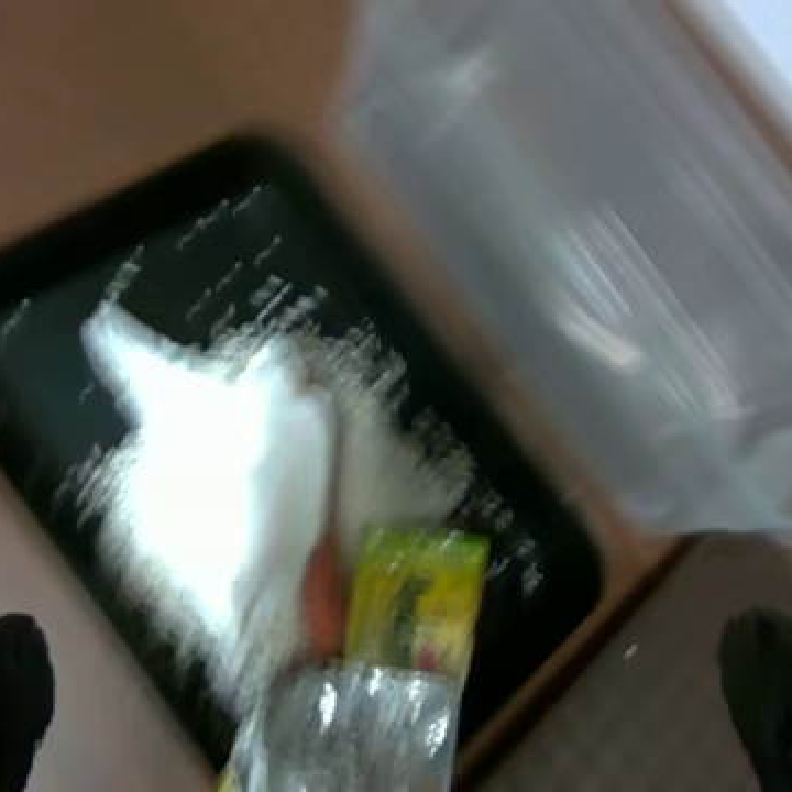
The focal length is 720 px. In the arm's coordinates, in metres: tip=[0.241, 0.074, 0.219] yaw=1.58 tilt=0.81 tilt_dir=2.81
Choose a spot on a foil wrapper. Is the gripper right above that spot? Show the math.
Foil wrapper: pixel (348, 727)
Spot straight below the gripper: (198, 622)
Gap right in the image ~ 0.056 m
Gap up in the image ~ -0.038 m
Image right, in the arm's axes = (cos(yaw), sin(yaw)) = (cos(1.58), sin(1.58)) = (-0.009, 1.000)
Image up, in the arm's axes = (-sin(yaw), cos(yaw)) = (-1.000, -0.009)
Move = gap right * image right + gap up * image up = 0.056 * (-0.009, 1.000) + (-0.038) * (-1.000, -0.009) = (0.037, 0.056) m
New position = tip + move = (0.241, 0.074) + (0.037, 0.056) = (0.278, 0.130) m
Distance to move = sqrt(0.037**2 + 0.056**2) = 0.067 m
Lined up (within 0.02 m)? 0.067 >= 0.02, so no
